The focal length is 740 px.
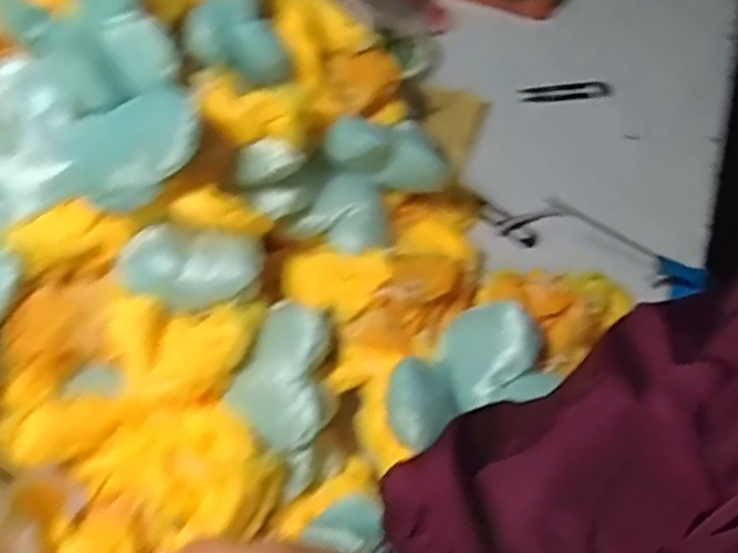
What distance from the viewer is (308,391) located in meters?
0.586

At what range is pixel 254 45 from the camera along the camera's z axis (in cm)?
63.2

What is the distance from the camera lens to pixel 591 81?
0.815 m

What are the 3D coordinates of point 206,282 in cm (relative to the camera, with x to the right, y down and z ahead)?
(-12.4, 0.4, 60.1)

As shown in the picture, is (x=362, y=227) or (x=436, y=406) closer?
(x=436, y=406)

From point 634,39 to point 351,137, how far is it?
43.3 centimetres

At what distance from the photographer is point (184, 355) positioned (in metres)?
0.576

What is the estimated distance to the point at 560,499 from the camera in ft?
1.055

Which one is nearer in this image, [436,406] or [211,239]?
[436,406]

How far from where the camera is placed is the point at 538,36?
854 mm

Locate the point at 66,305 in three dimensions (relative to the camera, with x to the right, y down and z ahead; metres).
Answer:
(-0.223, 0.021, 0.588)

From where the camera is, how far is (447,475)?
332 mm

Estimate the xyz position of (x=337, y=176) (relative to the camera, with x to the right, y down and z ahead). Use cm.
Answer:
(-2.5, -8.8, 65.7)

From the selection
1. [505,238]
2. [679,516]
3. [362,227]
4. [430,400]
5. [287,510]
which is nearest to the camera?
[679,516]

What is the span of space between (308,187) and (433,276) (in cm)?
13.3

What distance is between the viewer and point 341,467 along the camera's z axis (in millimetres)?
628

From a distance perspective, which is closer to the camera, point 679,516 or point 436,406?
point 679,516

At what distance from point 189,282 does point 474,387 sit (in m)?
0.236

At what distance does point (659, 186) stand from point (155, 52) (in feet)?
1.706

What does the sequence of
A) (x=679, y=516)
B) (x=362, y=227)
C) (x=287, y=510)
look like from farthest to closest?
(x=362, y=227), (x=287, y=510), (x=679, y=516)

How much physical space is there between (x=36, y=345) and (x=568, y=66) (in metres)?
0.606

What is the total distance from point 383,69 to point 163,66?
21.0 centimetres

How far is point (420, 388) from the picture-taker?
53.9 cm
